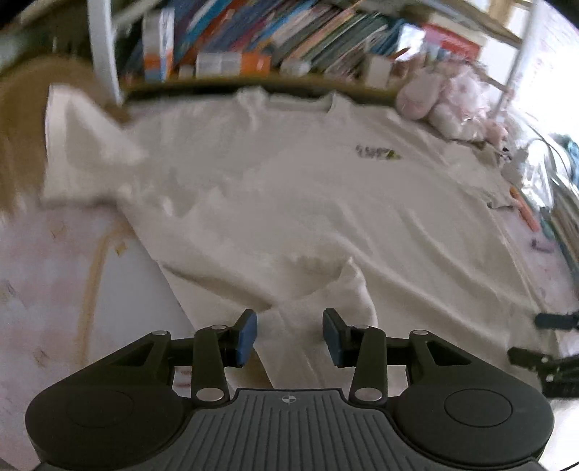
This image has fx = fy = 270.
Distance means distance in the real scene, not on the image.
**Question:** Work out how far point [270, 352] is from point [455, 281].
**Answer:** 19.5 cm.

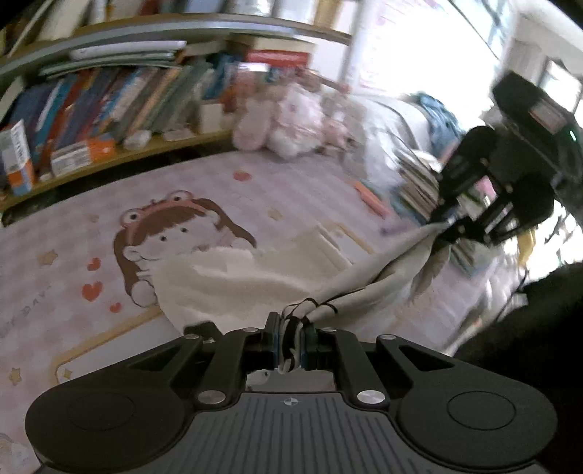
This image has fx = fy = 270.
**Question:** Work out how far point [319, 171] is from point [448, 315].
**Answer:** 41.8 cm.

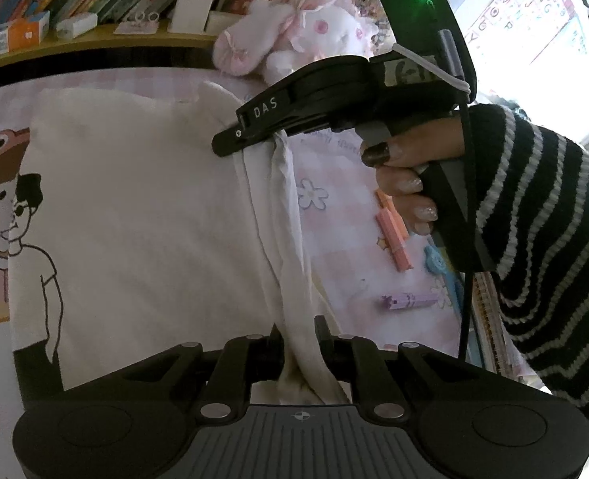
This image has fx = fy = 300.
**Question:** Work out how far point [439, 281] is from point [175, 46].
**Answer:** 49.1 cm.

